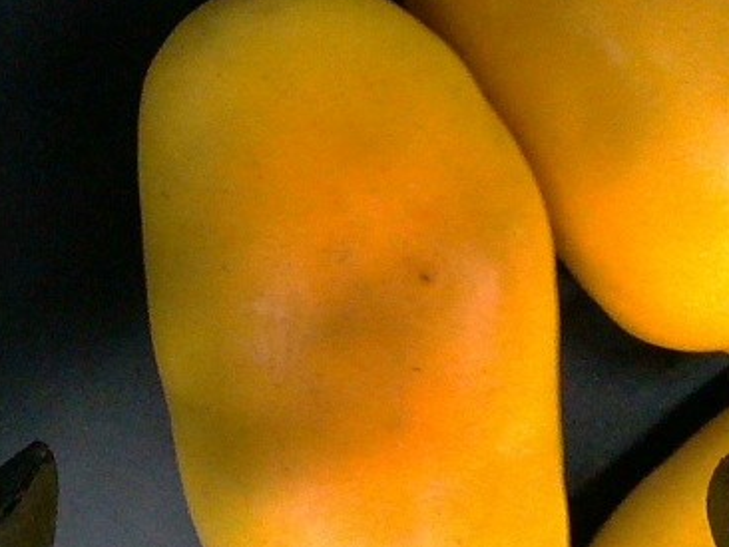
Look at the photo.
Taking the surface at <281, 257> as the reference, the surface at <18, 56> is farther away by 1.8in.
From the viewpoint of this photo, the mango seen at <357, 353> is 4.0in away.
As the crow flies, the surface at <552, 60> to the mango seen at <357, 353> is 2.1in.
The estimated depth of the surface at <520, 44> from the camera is 4.7in.
